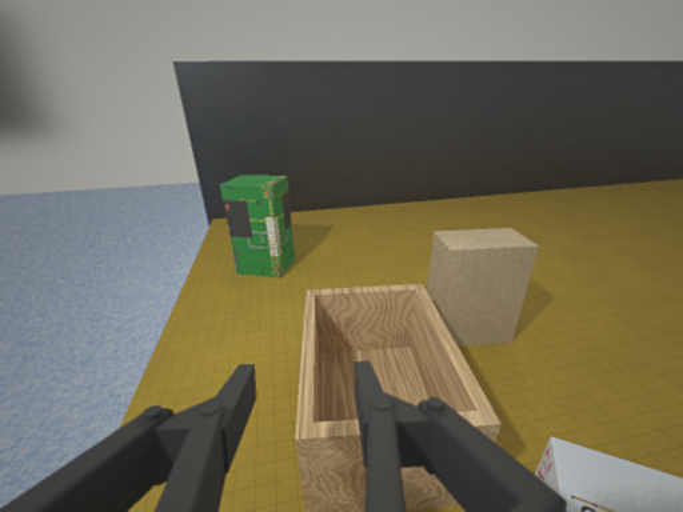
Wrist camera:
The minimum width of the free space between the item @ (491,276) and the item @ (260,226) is 8.2 inches.
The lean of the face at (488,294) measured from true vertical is 0°.
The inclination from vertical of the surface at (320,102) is 0°.
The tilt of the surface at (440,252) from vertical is 1°.
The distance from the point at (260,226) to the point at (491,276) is 11.4 inches.
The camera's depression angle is 26°.
